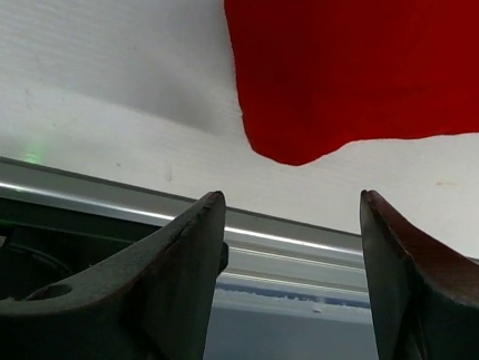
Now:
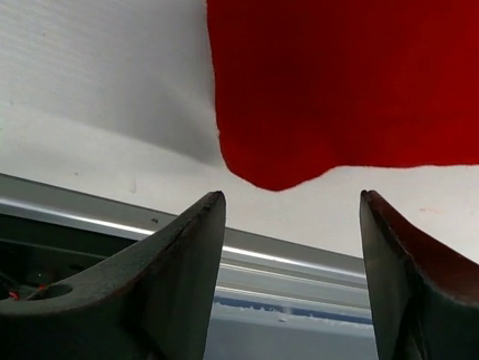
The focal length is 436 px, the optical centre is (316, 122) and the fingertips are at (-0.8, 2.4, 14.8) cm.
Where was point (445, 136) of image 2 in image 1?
[449, 104]
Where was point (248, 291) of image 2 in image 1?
[280, 280]
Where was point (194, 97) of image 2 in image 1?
[218, 82]
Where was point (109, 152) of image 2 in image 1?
[147, 141]
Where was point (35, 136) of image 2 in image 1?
[82, 130]
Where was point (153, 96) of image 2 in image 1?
[183, 84]
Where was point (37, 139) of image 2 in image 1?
[84, 133]
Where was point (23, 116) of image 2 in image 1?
[72, 111]
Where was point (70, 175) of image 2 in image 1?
[113, 166]
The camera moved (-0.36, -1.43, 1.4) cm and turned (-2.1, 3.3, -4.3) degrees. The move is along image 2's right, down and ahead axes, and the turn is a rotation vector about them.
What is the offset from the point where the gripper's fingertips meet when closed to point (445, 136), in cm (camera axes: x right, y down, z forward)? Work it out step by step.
Same point in image 1: (449, 104)
Lens distortion: small
Corrected for the turn = (449, 104) rotated by (2.1, -3.3, 4.3) degrees = (424, 97)
Disparity in y = 97 - 136 = -39 px
Pixels from centre = 97 - 122 = -25 px
Depth = (focal length * move down - pixels from centre * move ahead) / disparity = (436 * (-1.43) - (-25) * 1.4) / (-39) = (-623.48 - (-35)) / (-39) = -588.48 / (-39) = 15.1 cm
Right of the camera = (x - centre x) * depth / focal length = (445 - 316) * 15.1 / 436 = 4.5 cm
Down from the camera = (y - centre y) * depth / focal length = (136 - 122) * 15.1 / 436 = 0.5 cm
From the fingertips = (right, down, depth) - fingertips = (4.5, 0.5, 15.1) - (-0.8, 2.4, 14.8) = (5.3, -1.9, 0.3) cm
Is that point where the fingertips would close? no
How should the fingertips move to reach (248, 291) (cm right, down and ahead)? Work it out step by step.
Same point in image 1: (280, 280)
Lens distortion: small
Corrected for the turn = (280, 280) rotated by (2.1, -3.3, 4.3) degrees = (244, 259)
Disparity in y = 259 - 291 = -32 px
Pixels from centre = 259 - 122 = 137 px
Depth = (focal length * move down - pixels from centre * move ahead) / disparity = (436 * (-1.43) - 137 * 1.4) / (-32) = (-623.48 - 191.8) / (-32) = -815.28 / (-32) = 25.5 cm
Right of the camera = (x - centre x) * depth / focal length = (248 - 316) * 25.5 / 436 = -4.0 cm
Down from the camera = (y - centre y) * depth / focal length = (291 - 122) * 25.5 / 436 = 9.9 cm
From the fingertips = (right, down, depth) - fingertips = (-4.0, 9.9, 25.5) - (-0.8, 2.4, 14.8) = (-3.2, 7.5, 10.7) cm
Is that point where the fingertips would close? no
